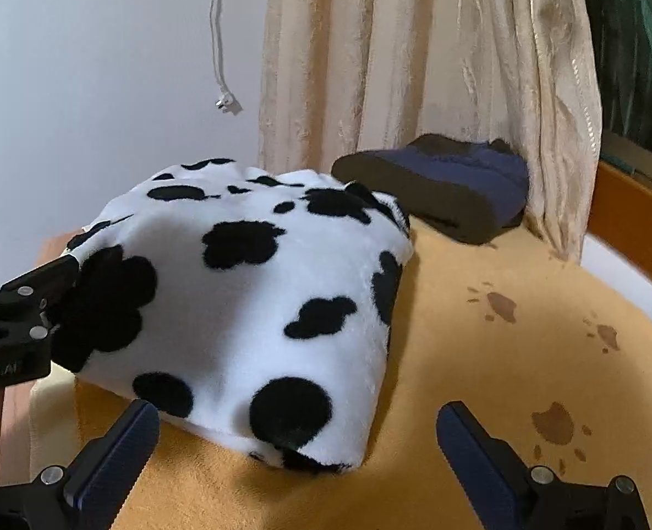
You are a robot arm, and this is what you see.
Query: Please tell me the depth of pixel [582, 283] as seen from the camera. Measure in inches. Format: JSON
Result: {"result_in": 12.0}
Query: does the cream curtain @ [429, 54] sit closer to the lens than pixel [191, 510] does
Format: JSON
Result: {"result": false}
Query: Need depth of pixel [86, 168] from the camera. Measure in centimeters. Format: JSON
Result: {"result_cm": 88.1}
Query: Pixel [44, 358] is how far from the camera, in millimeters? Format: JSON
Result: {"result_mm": 75}
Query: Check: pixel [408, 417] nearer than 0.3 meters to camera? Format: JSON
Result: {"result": true}
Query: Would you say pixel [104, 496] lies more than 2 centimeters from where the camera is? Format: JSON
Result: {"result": true}
